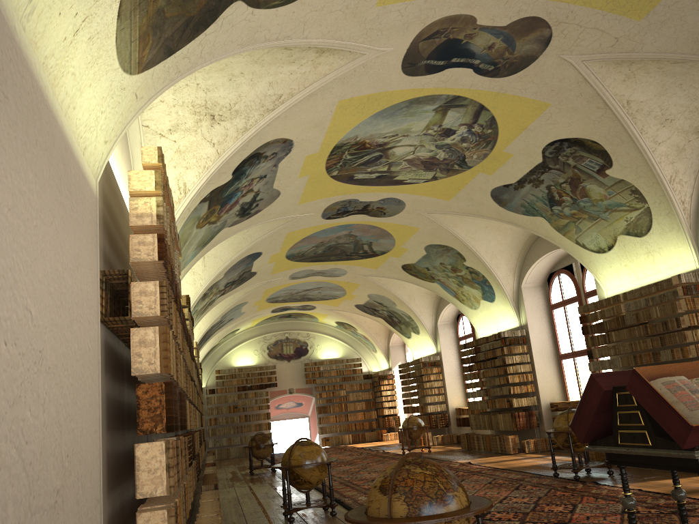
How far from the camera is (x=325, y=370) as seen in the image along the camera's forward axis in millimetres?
35157

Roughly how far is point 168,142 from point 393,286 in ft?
56.9

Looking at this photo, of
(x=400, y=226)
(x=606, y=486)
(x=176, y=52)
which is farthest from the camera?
(x=400, y=226)

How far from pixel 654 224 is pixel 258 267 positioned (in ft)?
40.9

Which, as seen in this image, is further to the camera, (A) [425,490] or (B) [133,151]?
(B) [133,151]

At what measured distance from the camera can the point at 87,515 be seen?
4.50 m

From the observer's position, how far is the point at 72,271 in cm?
445

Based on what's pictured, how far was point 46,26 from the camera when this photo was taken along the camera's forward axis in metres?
3.78

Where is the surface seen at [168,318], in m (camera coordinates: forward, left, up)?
(6.23, 1.86, -0.45)

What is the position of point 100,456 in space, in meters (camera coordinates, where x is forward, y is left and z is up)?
(5.11, 2.11, -1.54)

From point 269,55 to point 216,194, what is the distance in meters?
3.41

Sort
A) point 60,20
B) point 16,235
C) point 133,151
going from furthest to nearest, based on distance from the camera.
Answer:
point 133,151 > point 60,20 > point 16,235

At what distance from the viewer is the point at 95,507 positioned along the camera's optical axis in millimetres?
4847

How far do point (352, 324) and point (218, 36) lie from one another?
28.3m

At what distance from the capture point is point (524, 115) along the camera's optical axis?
12205 mm

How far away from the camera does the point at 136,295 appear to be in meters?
5.99

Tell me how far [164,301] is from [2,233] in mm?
3148

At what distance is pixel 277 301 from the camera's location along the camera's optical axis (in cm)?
2956

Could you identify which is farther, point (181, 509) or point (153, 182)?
point (181, 509)

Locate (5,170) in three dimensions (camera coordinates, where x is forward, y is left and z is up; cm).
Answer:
(302, 172, 52)

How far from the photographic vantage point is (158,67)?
237 inches

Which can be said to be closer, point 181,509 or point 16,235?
point 16,235

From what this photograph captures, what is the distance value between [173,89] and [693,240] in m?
10.8
